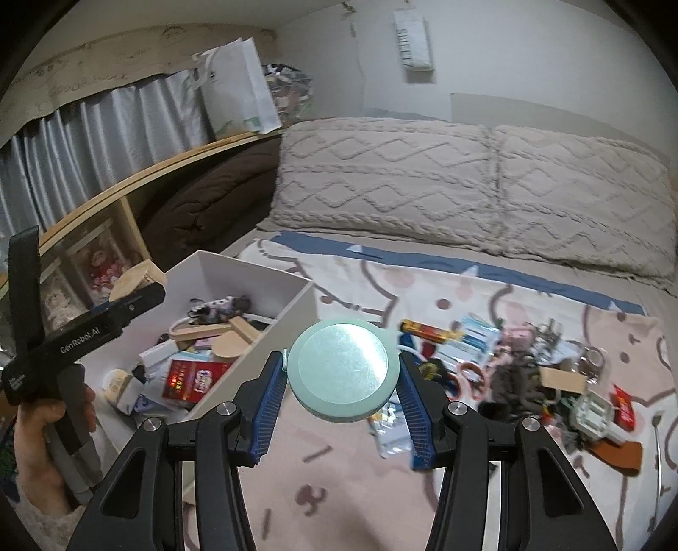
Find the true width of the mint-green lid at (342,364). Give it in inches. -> 2
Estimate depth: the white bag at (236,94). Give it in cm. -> 63
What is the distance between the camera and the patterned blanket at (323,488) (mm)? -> 214
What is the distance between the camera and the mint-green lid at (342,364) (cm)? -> 11
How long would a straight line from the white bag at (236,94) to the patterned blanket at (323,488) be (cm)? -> 100
